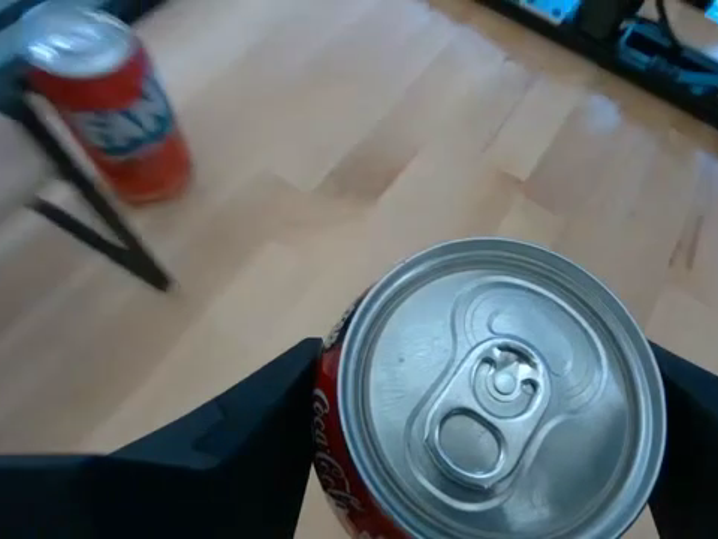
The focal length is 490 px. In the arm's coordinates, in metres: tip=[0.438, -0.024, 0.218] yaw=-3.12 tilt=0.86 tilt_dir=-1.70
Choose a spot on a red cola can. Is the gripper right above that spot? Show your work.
Red cola can: at (495, 393)
Spot straight below the gripper: (454, 359)
Gap right in the image ≈ -0.001 m
Gap up in the image ≈ -0.015 m
Image right, in the arm's axes = (cos(yaw), sin(yaw)) = (cos(-3.12), sin(-3.12)) = (-1.000, -0.022)
Image up, in the arm's axes = (-sin(yaw), cos(yaw)) = (0.022, -1.000)
Move = gap right · image right + gap up · image up = -0.001 · (-1.000, -0.022) + (-0.015) · (0.022, -1.000) = (0.001, 0.015) m
Goal = tip + move = (0.438, -0.024) + (0.001, 0.015) = (0.439, -0.009) m
Distance to move = √(0.001² + 0.015²) = 0.015 m
Lined up (within 0.02 m)? 0.015 < 0.02, so yes
